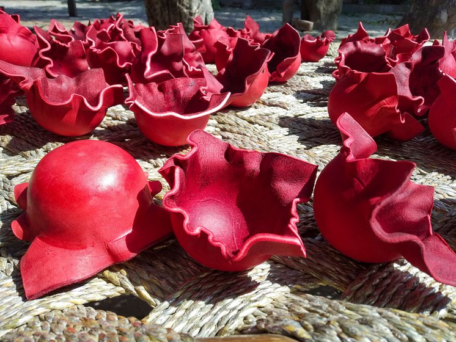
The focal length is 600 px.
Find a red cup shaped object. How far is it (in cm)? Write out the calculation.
Pixel: (84, 214)
Edge pixels: (21, 270), (139, 167)
Size in the image = sqrt((139 - 21)**2 + (270 - 167)**2) = 157 px
Real size ~ 11.3 cm
Depth = focal length * real size / size in the image = 600 * 11.3 / 157 = 43.2 cm
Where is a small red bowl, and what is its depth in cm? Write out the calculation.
Pixel: (236, 202)
Edge pixels: (159, 171), (298, 219)
Size in the image = sqrt((298 - 159)**2 + (219 - 171)**2) = 147 px
Real size ~ 11.2 cm
Depth = focal length * real size / size in the image = 600 * 11.2 / 147 = 45.7 cm
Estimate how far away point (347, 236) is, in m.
0.429
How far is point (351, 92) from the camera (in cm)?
59.7
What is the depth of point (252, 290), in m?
0.425
